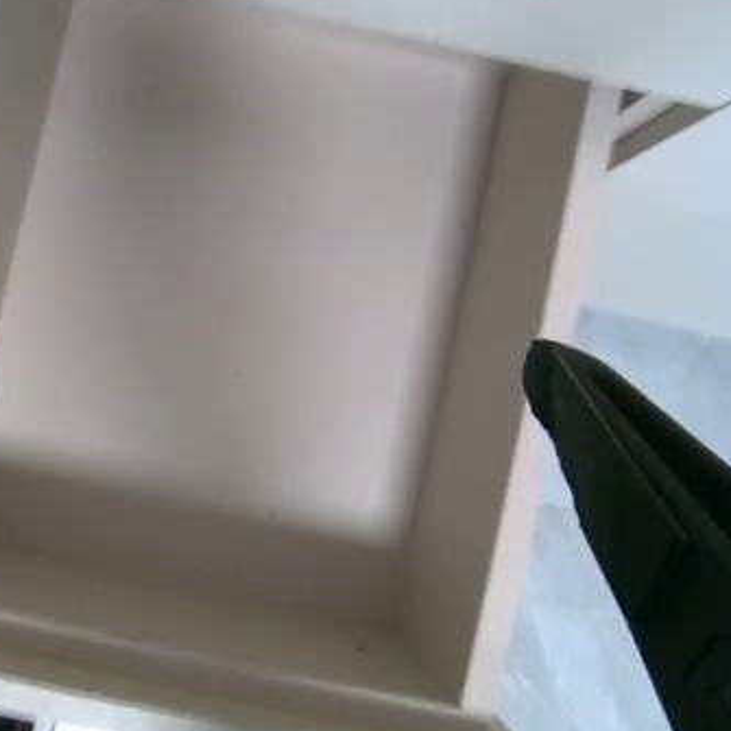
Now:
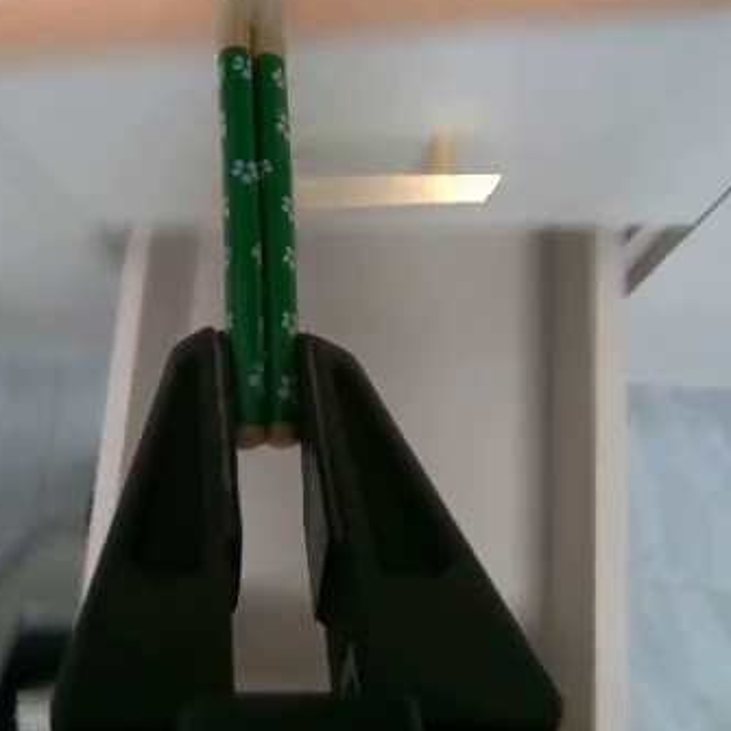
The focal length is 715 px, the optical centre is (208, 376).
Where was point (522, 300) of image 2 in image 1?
[459, 167]
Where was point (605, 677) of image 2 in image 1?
[488, 622]
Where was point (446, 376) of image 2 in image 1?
[352, 246]
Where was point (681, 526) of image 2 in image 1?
hidden
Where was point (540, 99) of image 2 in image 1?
out of view
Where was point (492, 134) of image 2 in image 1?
out of view
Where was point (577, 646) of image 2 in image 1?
[454, 580]
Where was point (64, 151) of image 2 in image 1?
out of view
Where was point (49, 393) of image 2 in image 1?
out of view
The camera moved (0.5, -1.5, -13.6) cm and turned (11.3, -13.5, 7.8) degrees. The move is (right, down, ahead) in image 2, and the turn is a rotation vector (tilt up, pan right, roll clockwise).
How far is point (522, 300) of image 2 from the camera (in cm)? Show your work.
Match in image 1: (459, 167)
Lens distortion: small
Corrected for the turn = (459, 167) rotated by (-11.3, 13.5, -7.8) degrees = (628, 253)
Shift in x = 628 - 522 = 106 px
Pixels from centre = 628 - 208 = 420 px
Depth = (focal length * move right - pixels from centre * move ahead) / shift = (715 * 0.5 - 420 * (-13.6)) / 106 = (357.5 - (-5712)) / 106 = 6069.5 / 106 = 57.3 cm
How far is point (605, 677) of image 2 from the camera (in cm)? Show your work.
Match in image 1: (488, 622)
Lens distortion: small
Corrected for the turn = (488, 622) rotated by (-11.3, 13.5, -7.8) degrees = (801, 781)
Shift in x = 801 - 605 = 196 px
Pixels from centre = 801 - 208 = 593 px
Depth = (focal length * move right - pixels from centre * move ahead) / shift = (715 * 0.5 - 593 * (-13.6)) / 196 = (357.5 - (-8064.8)) / 196 = 8422.3 / 196 = 43.0 cm
